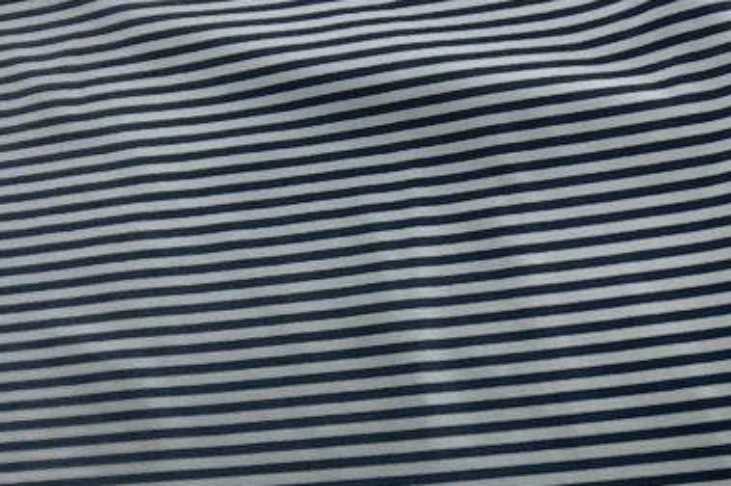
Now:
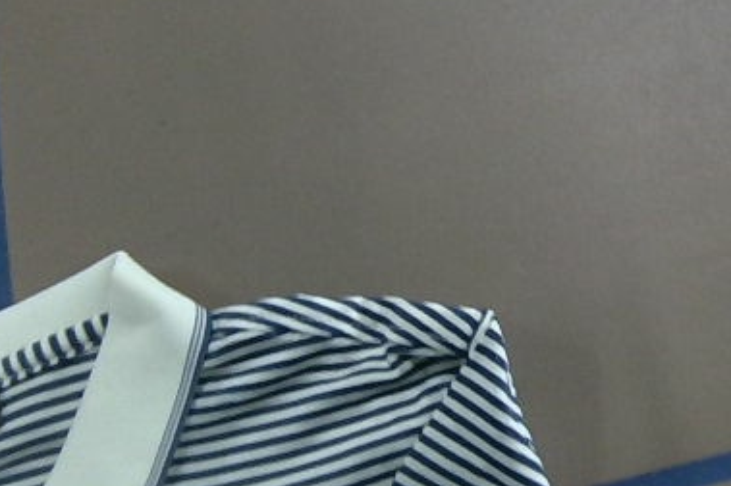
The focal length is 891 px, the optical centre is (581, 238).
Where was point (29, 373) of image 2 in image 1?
out of view
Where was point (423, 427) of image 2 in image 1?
out of view
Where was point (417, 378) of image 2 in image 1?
out of view
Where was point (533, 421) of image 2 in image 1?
out of view
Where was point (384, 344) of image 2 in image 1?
out of view
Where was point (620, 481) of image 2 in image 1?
out of view
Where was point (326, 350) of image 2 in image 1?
out of view
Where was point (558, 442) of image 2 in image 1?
out of view
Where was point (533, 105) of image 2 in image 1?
out of view
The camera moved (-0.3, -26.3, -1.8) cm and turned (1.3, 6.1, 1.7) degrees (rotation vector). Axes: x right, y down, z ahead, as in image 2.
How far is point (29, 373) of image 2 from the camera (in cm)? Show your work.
Same point in image 1: out of view, so can't triangulate
Depth ≈ 34.3 cm
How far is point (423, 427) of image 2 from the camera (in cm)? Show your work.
Same point in image 1: out of view, so can't triangulate
Depth ≈ 32.8 cm
